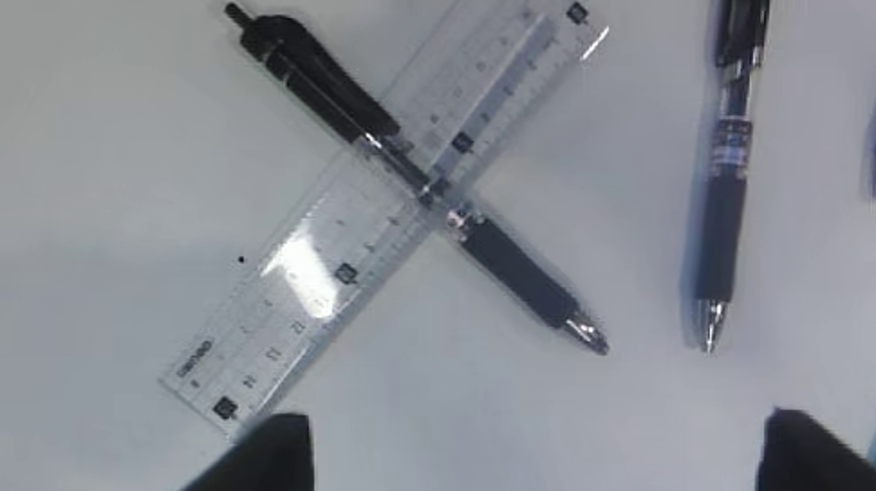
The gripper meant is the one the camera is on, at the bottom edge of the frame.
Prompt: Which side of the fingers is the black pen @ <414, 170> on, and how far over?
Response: 3.4 cm left.

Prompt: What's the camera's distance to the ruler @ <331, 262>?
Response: 25.4 cm.

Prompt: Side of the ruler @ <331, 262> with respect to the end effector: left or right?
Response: Left.

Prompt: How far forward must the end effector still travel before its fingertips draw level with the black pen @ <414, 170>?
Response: 14.6 cm.

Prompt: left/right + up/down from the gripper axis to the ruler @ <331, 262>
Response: 5.8 cm left / 2.4 cm down.

